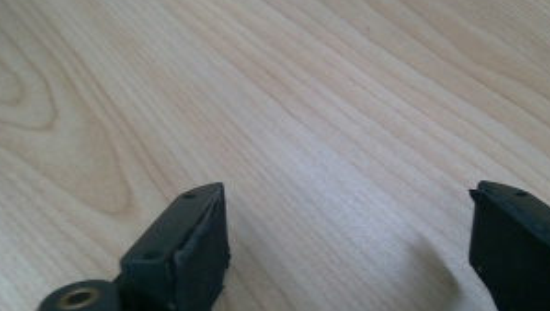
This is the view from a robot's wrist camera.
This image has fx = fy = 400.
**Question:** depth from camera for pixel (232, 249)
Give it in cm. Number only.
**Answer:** 10.7

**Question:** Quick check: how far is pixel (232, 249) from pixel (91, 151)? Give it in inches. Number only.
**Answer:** 2.0

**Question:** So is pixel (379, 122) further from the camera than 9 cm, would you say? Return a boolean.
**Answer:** true

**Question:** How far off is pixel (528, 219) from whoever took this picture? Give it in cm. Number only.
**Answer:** 6.8

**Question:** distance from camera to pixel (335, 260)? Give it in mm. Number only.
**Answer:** 106

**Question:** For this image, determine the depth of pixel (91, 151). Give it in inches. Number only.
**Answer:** 4.8

